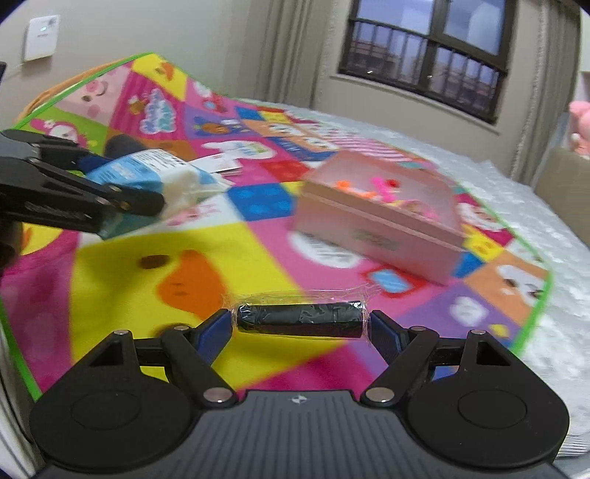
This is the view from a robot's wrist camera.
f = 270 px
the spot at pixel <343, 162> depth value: 0.445 metres
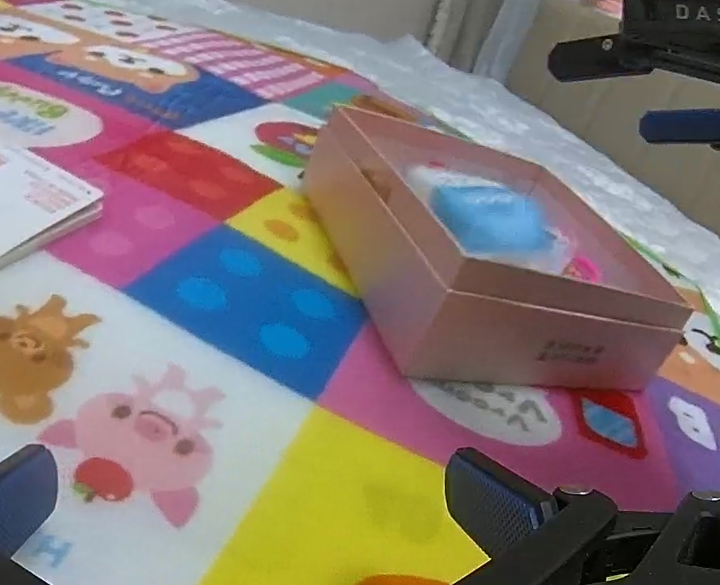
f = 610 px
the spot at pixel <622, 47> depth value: 0.206 metres
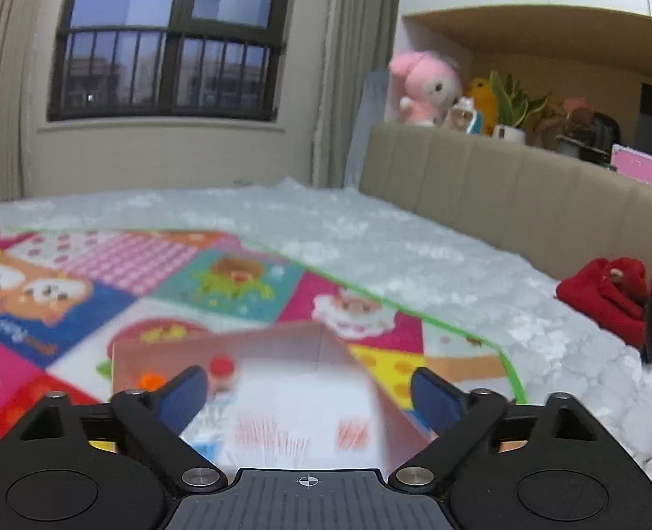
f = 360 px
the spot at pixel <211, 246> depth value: 0.656 metres
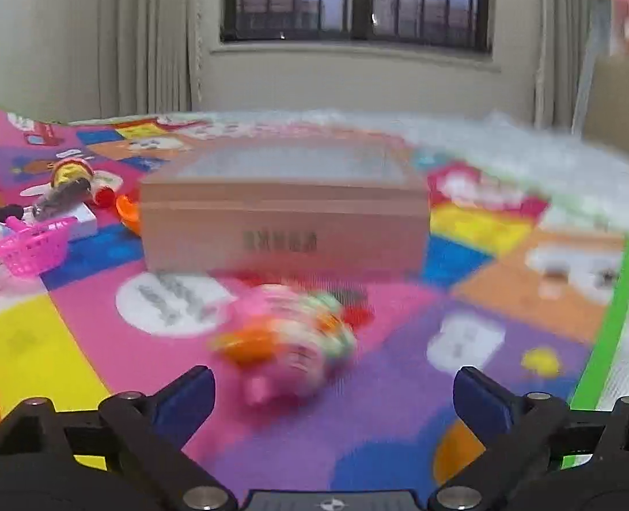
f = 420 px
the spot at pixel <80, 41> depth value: 1.419 metres
